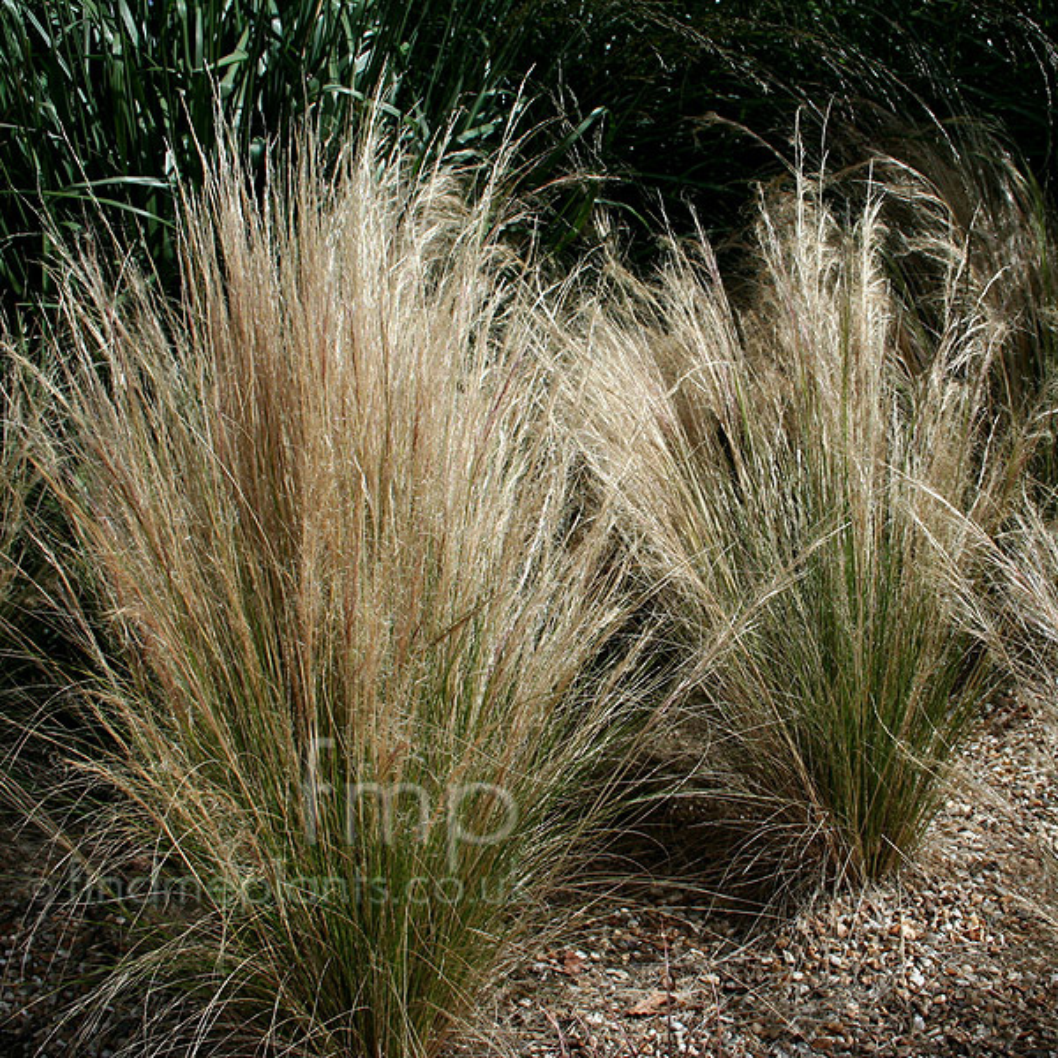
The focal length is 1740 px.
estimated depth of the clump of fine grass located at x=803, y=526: 132.6 centimetres
